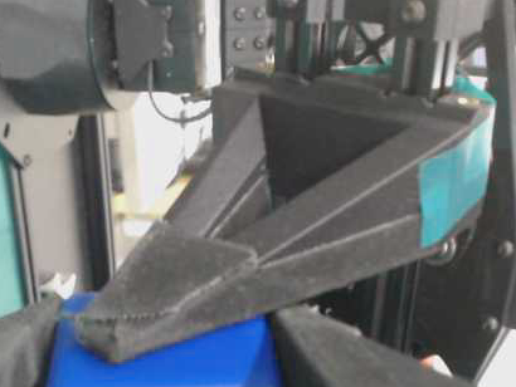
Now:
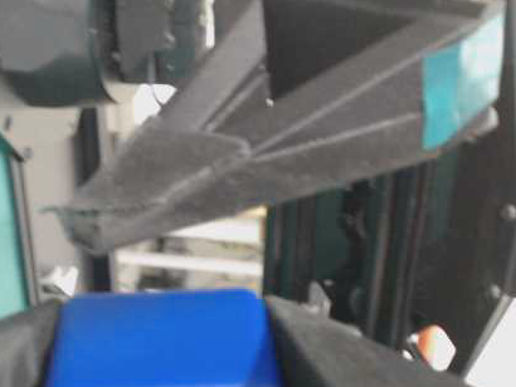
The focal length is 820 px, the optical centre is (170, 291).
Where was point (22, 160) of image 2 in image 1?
[21, 167]
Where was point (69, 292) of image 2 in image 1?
[68, 294]
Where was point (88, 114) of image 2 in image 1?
[87, 122]
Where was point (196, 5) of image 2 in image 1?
[196, 14]
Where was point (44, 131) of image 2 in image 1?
[43, 138]
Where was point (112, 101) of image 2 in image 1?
[112, 109]
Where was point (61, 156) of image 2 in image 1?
[60, 163]
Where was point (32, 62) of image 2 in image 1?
[31, 70]
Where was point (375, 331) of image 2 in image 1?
hidden
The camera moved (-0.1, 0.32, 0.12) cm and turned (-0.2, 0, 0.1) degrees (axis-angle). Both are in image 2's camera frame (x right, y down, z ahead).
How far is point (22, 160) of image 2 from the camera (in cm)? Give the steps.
Match in image 1: (21, 167)
Lens distortion: small
Corrected for the turn = (21, 167) rotated by (0.2, 0, -0.1) degrees = (21, 164)
Parallax in y = 164 - 160 = 4 px, too small to triangulate
Depth by eye ≈ 59.8 cm
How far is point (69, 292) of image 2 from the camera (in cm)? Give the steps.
Match in image 1: (68, 294)
Lens distortion: small
Corrected for the turn = (68, 294) rotated by (0.2, 0, -0.1) degrees = (68, 291)
Parallax in x = 68 - 69 = -1 px, too small to triangulate
Depth by eye ≈ 70.2 cm
